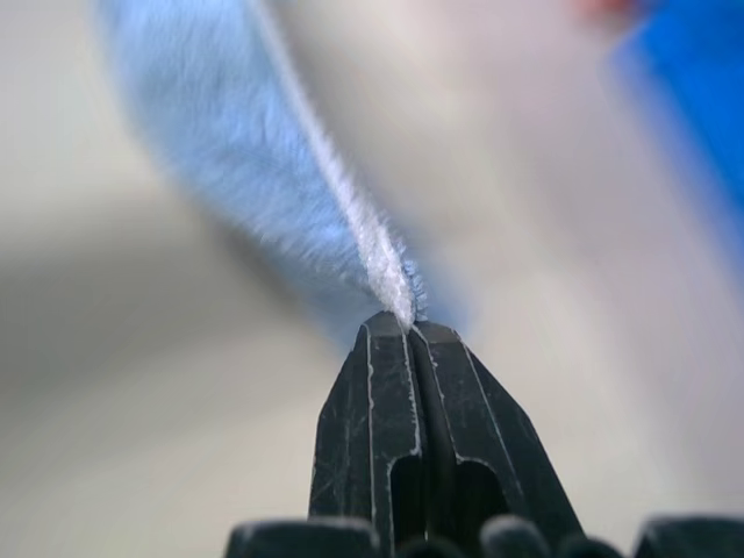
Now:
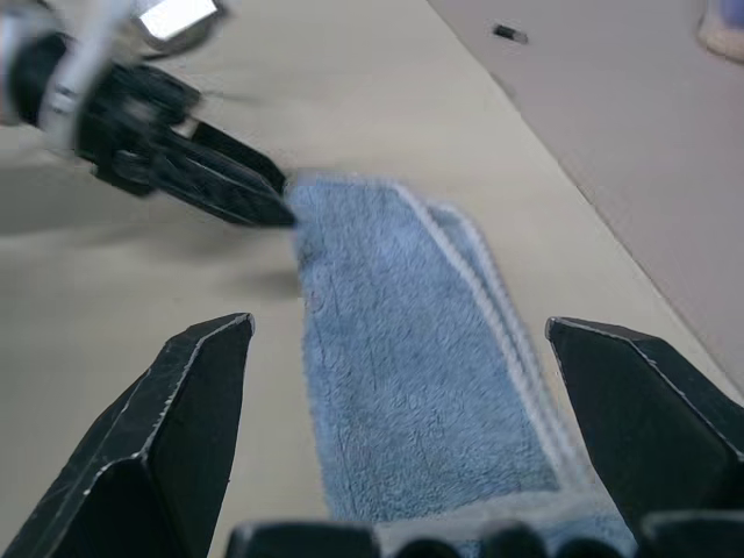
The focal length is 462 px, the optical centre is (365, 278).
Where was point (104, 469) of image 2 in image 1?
on the gripper
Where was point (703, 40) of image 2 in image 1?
out of view
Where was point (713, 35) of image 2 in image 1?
out of view
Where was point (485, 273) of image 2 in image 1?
out of view
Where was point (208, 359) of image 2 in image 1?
on the gripper
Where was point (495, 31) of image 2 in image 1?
out of view
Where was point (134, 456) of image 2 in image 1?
on the gripper
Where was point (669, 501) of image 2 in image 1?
on the gripper
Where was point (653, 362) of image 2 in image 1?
on the gripper
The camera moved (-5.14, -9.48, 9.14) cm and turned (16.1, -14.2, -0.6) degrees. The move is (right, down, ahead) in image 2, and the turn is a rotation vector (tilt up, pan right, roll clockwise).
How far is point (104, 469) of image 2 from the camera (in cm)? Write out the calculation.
In image 1: it moves with the camera, so can't triangulate
Depth by eye ≈ 5.5 cm
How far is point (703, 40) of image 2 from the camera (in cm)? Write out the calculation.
In image 1: out of view, so can't triangulate
Depth by eye ≈ 47.1 cm
